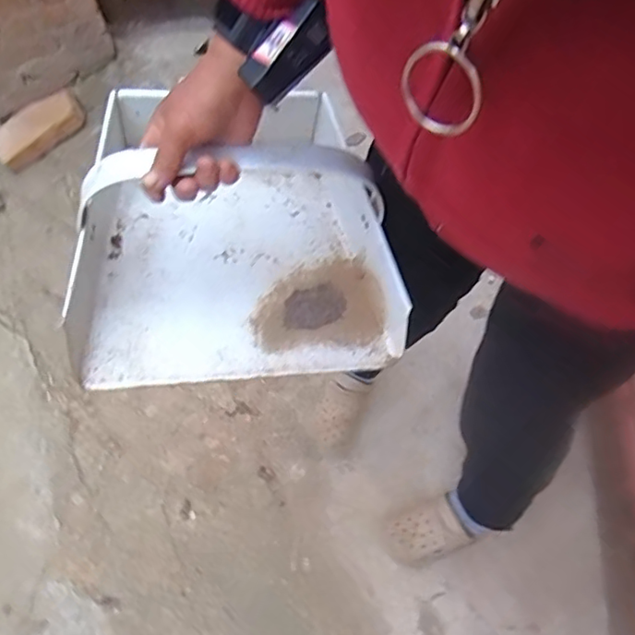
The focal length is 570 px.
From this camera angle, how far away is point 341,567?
1062mm

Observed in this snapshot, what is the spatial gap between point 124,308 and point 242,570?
76.1cm

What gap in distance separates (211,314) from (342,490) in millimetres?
694

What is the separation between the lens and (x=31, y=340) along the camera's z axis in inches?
56.61

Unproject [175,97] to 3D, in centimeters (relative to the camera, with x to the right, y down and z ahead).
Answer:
(-10.5, -16.3, 42.4)

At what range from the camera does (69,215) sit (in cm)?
170.6

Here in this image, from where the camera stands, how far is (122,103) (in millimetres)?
598

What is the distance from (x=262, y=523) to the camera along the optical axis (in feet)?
3.716

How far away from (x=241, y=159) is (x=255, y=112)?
0.037 m

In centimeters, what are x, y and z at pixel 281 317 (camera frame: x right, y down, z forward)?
(-3.5, 0.0, 54.3)

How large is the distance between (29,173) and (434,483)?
1502 millimetres

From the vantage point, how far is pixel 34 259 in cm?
158.7

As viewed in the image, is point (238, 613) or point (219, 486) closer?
point (238, 613)

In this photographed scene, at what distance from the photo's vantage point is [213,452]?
3.977 feet

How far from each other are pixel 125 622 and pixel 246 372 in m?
0.877

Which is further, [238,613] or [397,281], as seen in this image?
[238,613]

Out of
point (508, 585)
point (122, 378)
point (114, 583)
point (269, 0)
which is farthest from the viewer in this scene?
point (114, 583)

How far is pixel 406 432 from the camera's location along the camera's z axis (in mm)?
1158

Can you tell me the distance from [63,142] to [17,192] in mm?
208

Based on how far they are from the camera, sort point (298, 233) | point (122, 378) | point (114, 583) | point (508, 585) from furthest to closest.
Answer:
point (114, 583) → point (508, 585) → point (298, 233) → point (122, 378)

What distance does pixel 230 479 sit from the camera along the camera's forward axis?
1175 millimetres

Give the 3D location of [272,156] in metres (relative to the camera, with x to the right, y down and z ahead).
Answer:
(-0.037, -0.132, 0.467)

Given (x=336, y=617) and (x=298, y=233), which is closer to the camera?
(x=298, y=233)
